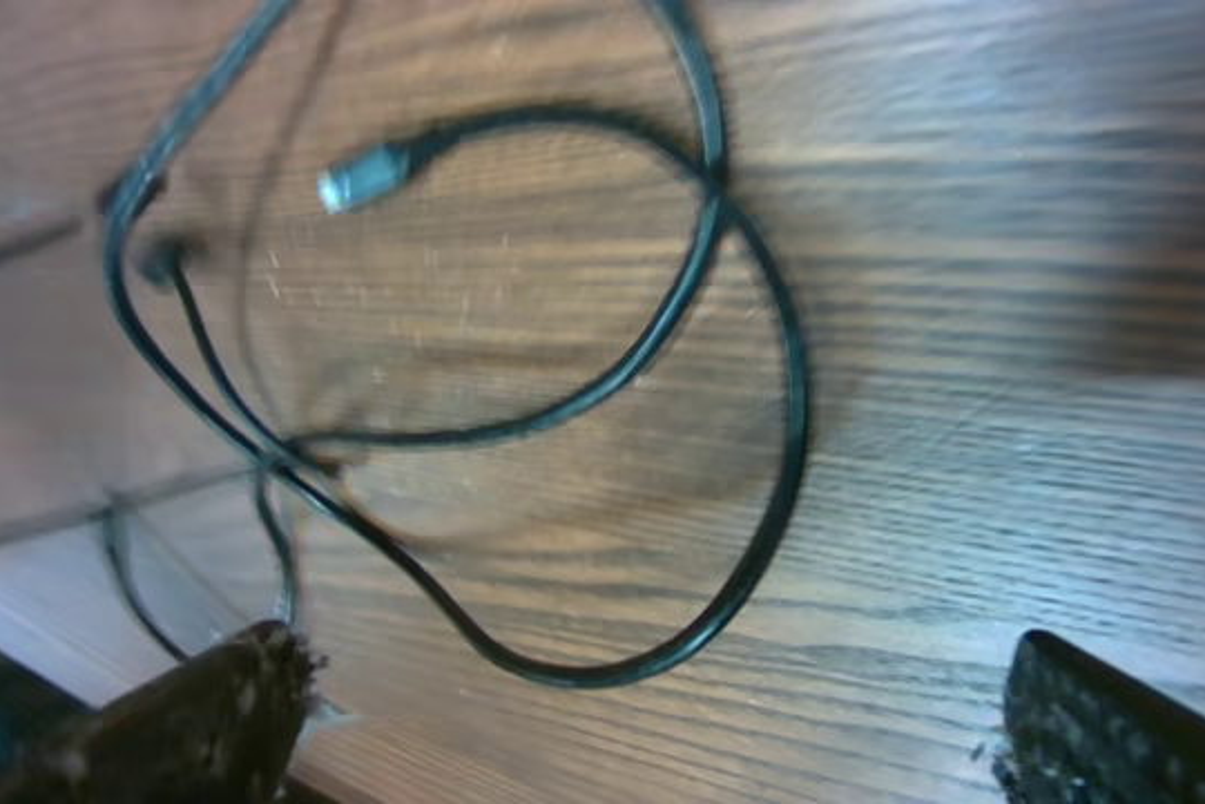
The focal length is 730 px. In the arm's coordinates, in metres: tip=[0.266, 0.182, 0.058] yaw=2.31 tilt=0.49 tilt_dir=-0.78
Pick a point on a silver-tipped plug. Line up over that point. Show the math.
Silver-tipped plug: at (369, 177)
Where the gripper would land: (823, 442)
Offset right in the picture: about -0.115 m
Offset up in the picture: about 0.045 m
Picture right, in the arm's axes = (cos(yaw), sin(yaw)) = (cos(2.31), sin(2.31)) = (-0.674, 0.739)
Picture up, in the arm's axes = (-sin(yaw), cos(yaw)) = (-0.739, -0.674)
Move = offset right * picture right + offset up * picture up = -0.115 * (-0.674, 0.739) + 0.045 * (-0.739, -0.674) = (0.044, -0.115) m
New position = tip + move = (0.266, 0.182) + (0.044, -0.115) = (0.310, 0.067) m
Length of the move = sqrt(0.044^2 + (-0.115)^2) = 0.123 m
Lined up before moving (within 0.02 m)? 0.123 >= 0.02, so no
